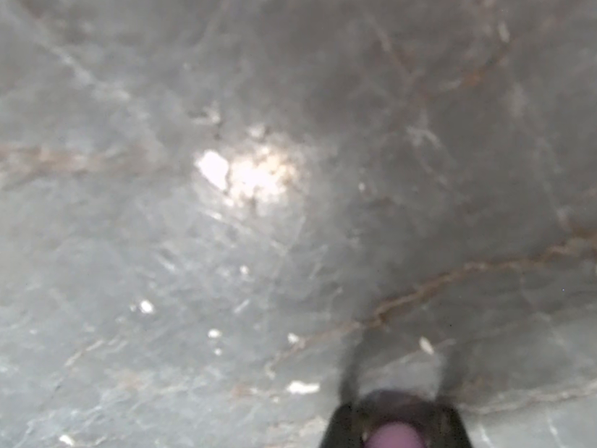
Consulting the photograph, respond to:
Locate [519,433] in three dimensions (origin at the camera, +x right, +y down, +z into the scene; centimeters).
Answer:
(4.4, 3.9, 9.5)

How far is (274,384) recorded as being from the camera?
10.0cm

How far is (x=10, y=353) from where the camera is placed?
11.0cm

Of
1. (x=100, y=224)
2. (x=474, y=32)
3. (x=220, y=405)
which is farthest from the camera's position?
(x=220, y=405)

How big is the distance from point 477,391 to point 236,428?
5.2cm

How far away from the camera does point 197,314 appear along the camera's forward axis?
0.301ft

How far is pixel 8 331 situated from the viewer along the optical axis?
106mm

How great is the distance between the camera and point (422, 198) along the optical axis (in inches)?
2.57

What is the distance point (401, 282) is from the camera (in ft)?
0.25

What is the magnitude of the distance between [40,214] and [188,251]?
2.2 cm

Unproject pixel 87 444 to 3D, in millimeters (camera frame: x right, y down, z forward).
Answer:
(-45, 45, 130)

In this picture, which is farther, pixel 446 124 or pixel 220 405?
pixel 220 405

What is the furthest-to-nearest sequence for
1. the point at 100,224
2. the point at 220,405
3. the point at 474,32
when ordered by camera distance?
the point at 220,405 → the point at 100,224 → the point at 474,32

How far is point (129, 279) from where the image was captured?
0.09 metres

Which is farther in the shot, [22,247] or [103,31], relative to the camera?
[22,247]

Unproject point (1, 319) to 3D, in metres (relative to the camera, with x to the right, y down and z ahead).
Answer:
(-0.051, 0.015, 0.104)

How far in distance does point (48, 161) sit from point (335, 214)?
40 mm

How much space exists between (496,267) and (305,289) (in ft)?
0.10

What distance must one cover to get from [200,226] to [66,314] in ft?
0.12

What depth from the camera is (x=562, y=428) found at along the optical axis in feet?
0.30

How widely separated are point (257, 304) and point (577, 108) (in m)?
0.06

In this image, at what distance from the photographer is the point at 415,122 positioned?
58mm

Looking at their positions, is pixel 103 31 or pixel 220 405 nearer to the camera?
pixel 103 31
